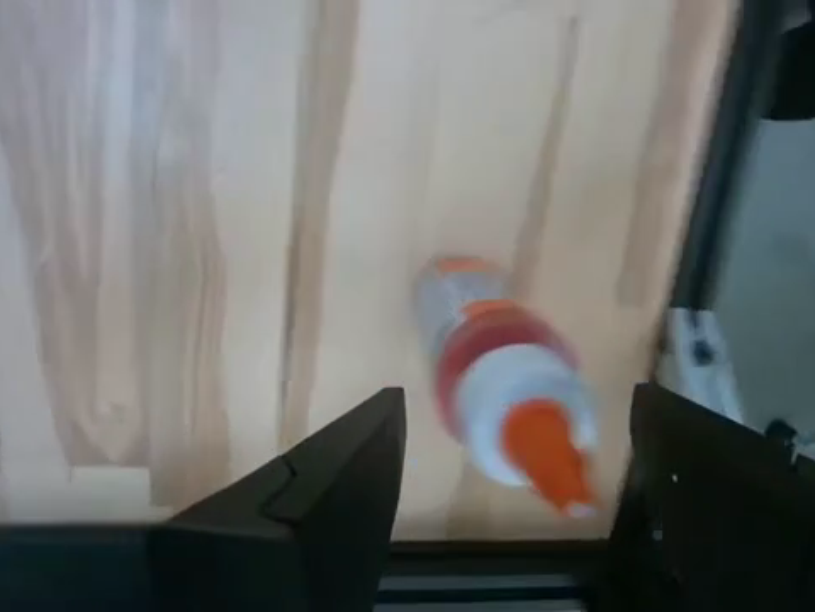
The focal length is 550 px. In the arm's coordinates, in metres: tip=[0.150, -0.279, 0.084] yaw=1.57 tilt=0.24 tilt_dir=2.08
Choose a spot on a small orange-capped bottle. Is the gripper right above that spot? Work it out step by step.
Small orange-capped bottle: at (498, 383)
Where the gripper would land: (526, 407)
Gap right in the picture ~ -0.005 m
Gap up in the picture ~ 0.005 m
Picture right, in the arm's axes = (cos(yaw), sin(yaw)) = (cos(1.57), sin(1.57)) = (0.001, 1.000)
Picture up, in the arm's axes = (-sin(yaw), cos(yaw)) = (-1.000, 0.001)
Move = gap right * picture right + gap up * picture up = -0.005 * (0.001, 1.000) + 0.005 * (-1.000, 0.001) = (-0.005, -0.005) m
Goal = tip + move = (0.150, -0.279) + (-0.005, -0.005) = (0.145, -0.284) m
Distance to move = sqrt((-0.005)**2 + (-0.005)**2) = 0.007 m
Lined up (within 0.02 m)? 0.007 < 0.02, so yes
